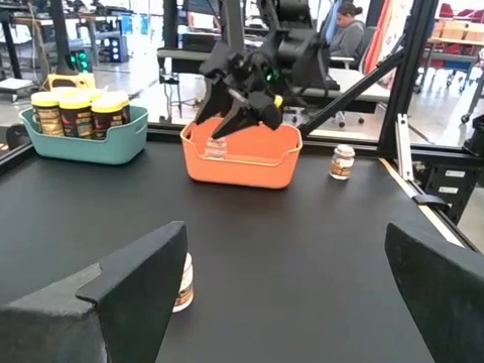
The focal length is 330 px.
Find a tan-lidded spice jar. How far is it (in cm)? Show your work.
Location: (45, 102)
Opposite edges: (44, 92), (49, 134)
Apparent size = √((49 − 44)² + (134 − 92)²) = 42 px
True size ≈ 7.4 cm
Distance = focal length × true size ÷ apparent size = 330 × 7.4 ÷ 42 = 58.1 cm
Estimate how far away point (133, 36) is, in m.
4.868
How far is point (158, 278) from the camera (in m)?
0.084
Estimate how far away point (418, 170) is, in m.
0.759
